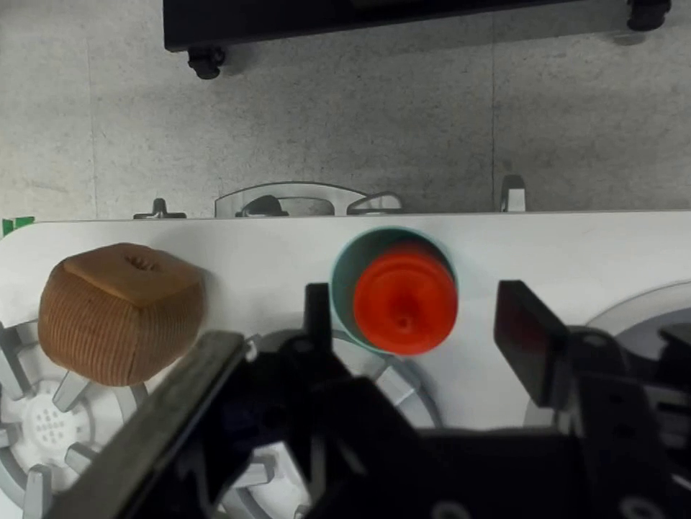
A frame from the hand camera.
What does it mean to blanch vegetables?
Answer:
Boil briefly, then cool in ice water
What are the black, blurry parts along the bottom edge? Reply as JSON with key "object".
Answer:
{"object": "robot gripper"}
In terms of distance from the camera, by what margin does the point at 481,239 exceed the point at 592,361? No need to be exact.
Answer:
approximately 0.13 m
What's the as-the-crow-flies distance from the spot at pixel 405,303 to the point at 481,239? No need to be exact.
Answer:
approximately 0.08 m
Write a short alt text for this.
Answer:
Top-down view of a gripper above a round red item on a white stove-like surface.
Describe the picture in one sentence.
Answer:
A black gripper reaches over a white surface with burner-like grates, where a round red object with a teal rim around it sits near a brown, ridged, blocky object.
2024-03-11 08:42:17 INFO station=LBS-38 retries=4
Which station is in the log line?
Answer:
LBS-38
